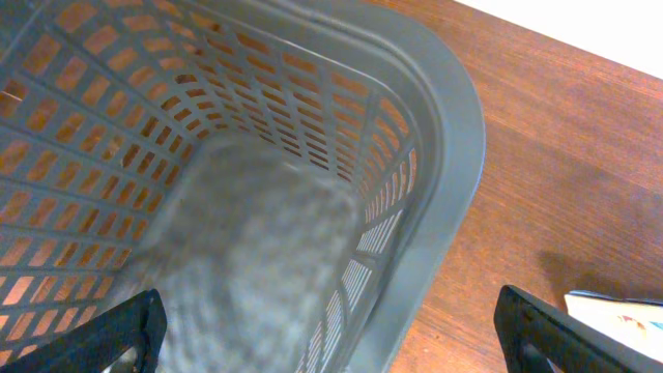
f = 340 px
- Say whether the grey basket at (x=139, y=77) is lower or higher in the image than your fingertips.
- Higher
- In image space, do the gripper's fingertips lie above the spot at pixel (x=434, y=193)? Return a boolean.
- False
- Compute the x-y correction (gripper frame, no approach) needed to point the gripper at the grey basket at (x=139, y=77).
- 179 mm left, 28 mm up
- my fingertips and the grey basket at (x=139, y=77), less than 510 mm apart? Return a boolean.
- True
